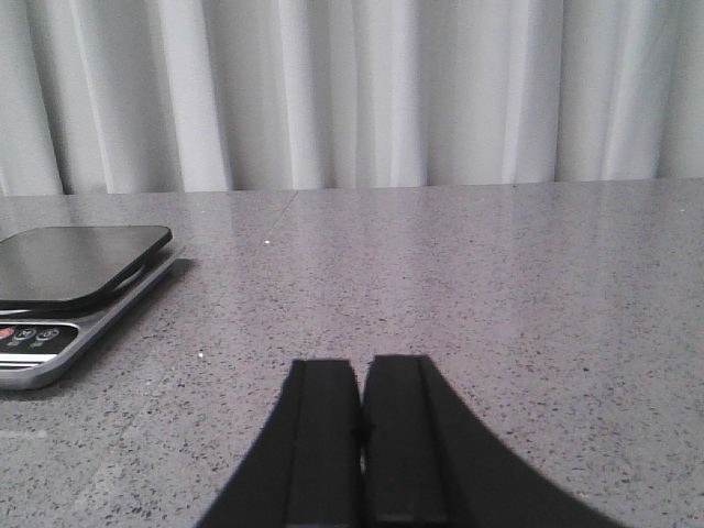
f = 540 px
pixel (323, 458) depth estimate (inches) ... 3
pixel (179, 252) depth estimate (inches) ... 18
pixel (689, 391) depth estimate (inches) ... 11
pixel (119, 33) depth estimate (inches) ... 27
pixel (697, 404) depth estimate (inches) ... 11
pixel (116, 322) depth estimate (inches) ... 15
